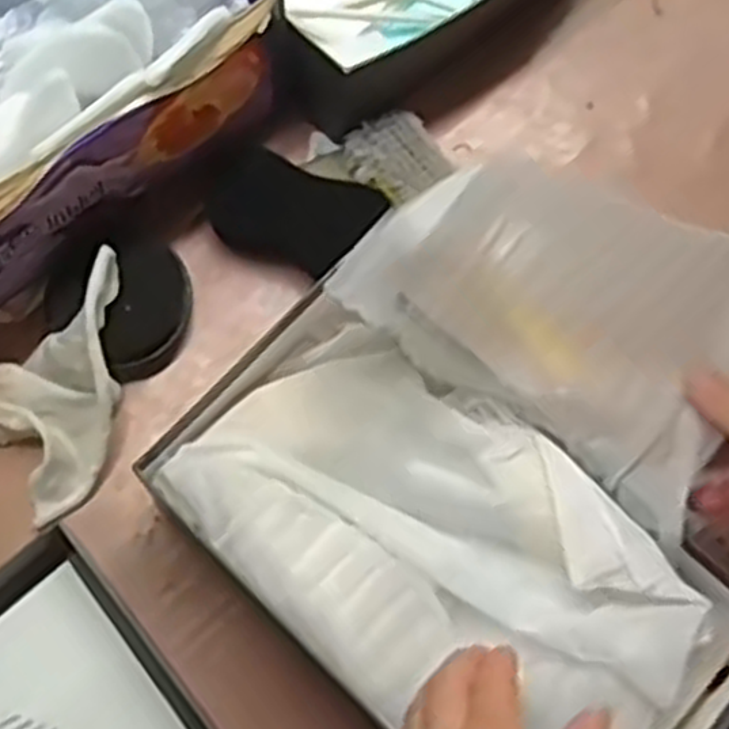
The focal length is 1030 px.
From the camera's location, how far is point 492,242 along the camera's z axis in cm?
67.6

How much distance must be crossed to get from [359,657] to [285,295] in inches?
9.73

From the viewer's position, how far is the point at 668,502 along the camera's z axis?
22.41 inches

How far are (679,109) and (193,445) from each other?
424mm

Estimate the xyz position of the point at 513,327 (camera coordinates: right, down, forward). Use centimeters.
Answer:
(9.4, -2.6, 68.4)

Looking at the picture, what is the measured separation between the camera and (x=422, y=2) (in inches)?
28.71

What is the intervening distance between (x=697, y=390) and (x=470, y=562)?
0.14m

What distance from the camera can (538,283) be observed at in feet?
2.19

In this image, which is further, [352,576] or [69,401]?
[69,401]

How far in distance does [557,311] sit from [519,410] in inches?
4.00

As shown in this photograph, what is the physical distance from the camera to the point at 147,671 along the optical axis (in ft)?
2.04

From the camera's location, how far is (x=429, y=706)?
1.542ft

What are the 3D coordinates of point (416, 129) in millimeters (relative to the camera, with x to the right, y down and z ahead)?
(34, -160, 696)

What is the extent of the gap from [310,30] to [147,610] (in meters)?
0.41

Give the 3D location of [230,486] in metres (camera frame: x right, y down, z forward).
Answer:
(-0.074, 0.064, 0.567)

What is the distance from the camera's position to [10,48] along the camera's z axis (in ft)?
1.85

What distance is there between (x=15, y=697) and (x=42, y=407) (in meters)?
0.17

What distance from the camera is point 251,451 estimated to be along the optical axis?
1.874 feet

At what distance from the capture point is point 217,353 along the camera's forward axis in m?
0.67
